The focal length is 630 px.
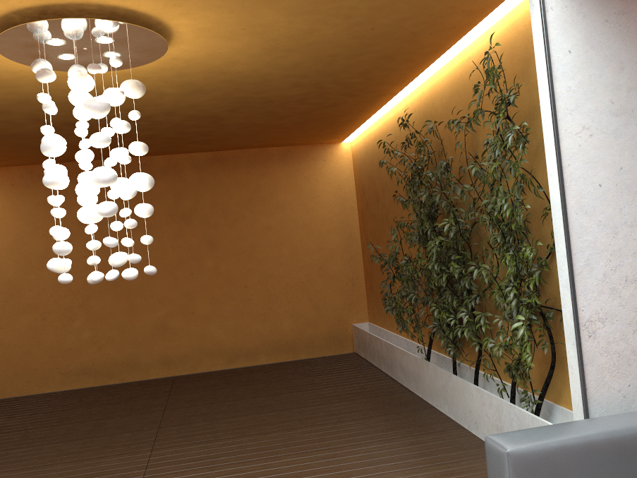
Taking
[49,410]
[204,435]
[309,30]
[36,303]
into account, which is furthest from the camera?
[36,303]

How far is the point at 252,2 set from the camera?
3.57 m

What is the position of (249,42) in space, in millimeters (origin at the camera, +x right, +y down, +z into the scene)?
(-472, -1339, 4257)

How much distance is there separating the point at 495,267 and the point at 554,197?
1.10m

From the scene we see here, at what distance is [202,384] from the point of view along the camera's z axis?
7.70 meters

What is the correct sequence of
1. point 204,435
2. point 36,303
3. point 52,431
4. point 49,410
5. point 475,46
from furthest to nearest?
point 36,303 → point 49,410 → point 52,431 → point 204,435 → point 475,46

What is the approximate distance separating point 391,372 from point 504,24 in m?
4.10

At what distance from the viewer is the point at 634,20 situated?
11.1ft

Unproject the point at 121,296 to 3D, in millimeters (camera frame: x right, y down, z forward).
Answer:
(-2642, 766, 8405)

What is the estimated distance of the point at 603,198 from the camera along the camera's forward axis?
3341 millimetres

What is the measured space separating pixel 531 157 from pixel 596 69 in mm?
811

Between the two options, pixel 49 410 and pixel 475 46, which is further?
pixel 49 410

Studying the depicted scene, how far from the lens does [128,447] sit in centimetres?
537

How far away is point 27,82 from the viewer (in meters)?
4.65

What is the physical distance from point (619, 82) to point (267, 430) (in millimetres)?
3879

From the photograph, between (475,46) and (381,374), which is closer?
(475,46)

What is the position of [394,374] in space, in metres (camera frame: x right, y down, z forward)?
(0.84, 1.50, 6.94)

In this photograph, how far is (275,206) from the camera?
346 inches

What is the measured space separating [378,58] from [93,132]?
131 inches

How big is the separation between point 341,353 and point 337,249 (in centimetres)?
147

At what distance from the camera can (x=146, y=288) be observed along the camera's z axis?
27.8 feet

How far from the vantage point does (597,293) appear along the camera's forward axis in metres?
3.32

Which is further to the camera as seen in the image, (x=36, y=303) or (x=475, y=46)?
(x=36, y=303)
